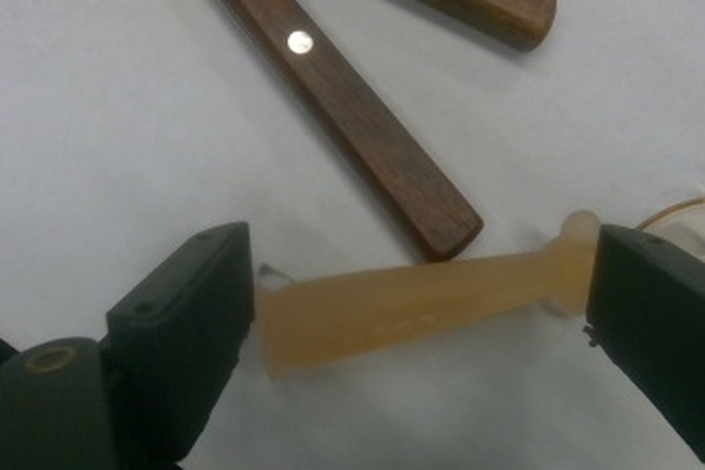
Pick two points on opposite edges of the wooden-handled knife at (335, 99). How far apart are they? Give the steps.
Actual size: about 1.4 cm
Edge pixels: (316, 115), (361, 80)
Size in pixels = sqrt((361 - 316)^2 + (115 - 80)^2) = 57 px
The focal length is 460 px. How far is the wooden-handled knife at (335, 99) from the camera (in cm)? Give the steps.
Distance from the camera = focal length * actual size / size in pixels = 460 * 1.4 / 57 = 11.3 cm
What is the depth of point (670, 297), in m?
0.073
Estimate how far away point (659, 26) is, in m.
0.134
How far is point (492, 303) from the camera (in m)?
0.109
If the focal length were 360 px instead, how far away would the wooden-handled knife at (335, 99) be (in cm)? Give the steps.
Distance from the camera = focal length * actual size / size in pixels = 360 * 1.4 / 57 = 8.8 cm
